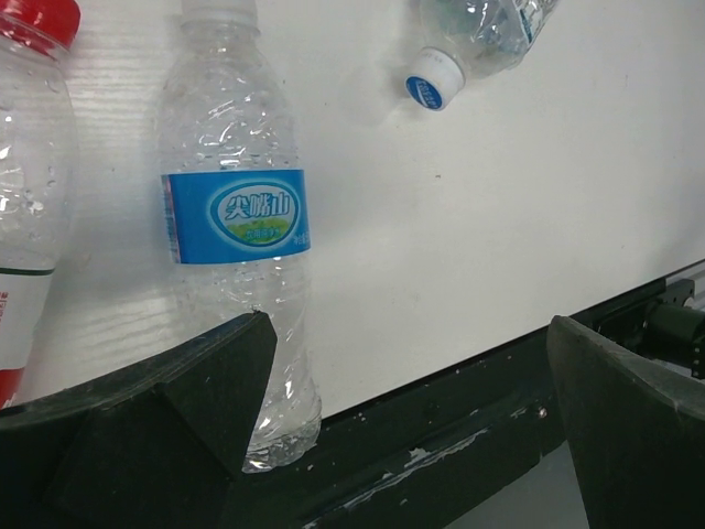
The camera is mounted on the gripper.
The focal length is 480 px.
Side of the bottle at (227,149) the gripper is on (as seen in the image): right
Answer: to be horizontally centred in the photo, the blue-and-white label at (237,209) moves right.
